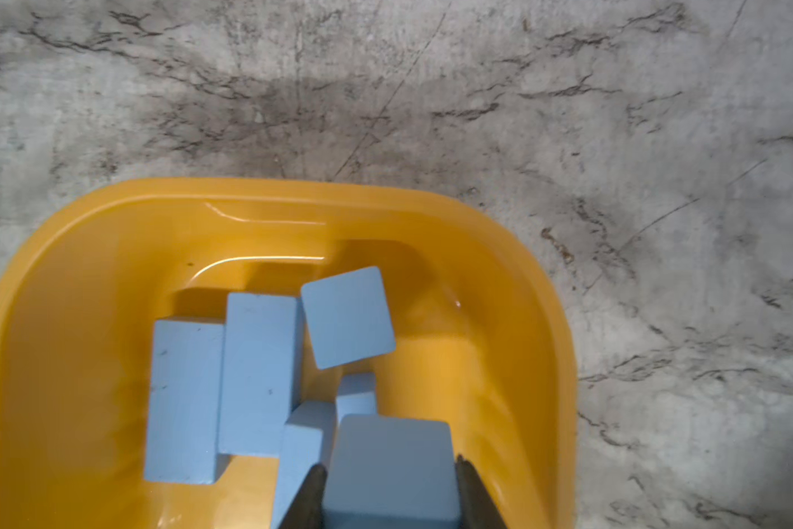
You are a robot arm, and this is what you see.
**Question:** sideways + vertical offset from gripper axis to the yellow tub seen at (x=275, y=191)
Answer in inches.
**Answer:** left by 1.3 in; up by 2.4 in

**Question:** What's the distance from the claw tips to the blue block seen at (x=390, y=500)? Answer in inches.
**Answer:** 0.8 in

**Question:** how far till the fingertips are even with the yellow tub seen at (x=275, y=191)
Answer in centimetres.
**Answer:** 3.9 cm

